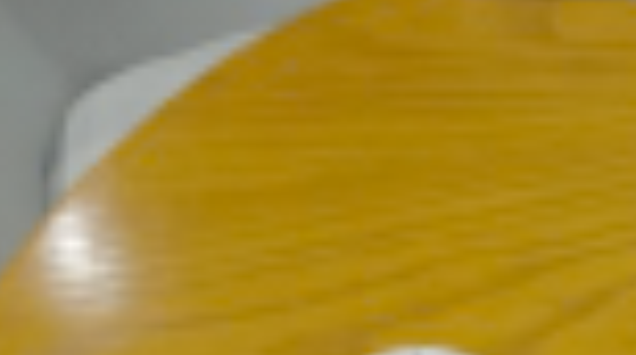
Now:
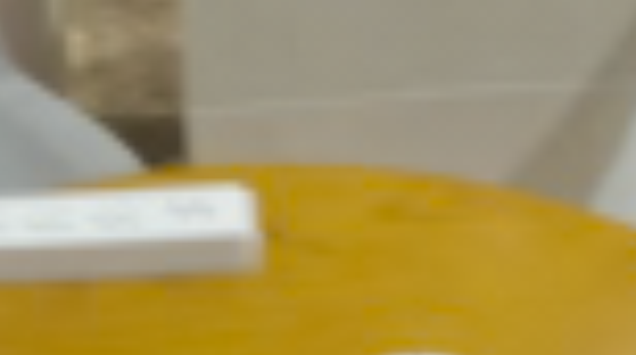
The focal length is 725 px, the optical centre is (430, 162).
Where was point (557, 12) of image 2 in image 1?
out of view
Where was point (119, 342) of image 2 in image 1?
out of view
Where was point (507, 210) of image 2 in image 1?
out of view
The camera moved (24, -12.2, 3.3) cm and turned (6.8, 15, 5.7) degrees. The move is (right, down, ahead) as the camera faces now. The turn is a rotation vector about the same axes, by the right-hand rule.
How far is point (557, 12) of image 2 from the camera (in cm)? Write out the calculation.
Match in image 1: out of view, so can't triangulate
Estimated depth ≈ 98.0 cm
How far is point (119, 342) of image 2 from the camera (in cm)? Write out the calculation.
Match in image 1: out of view, so can't triangulate
Estimated depth ≈ 36.2 cm
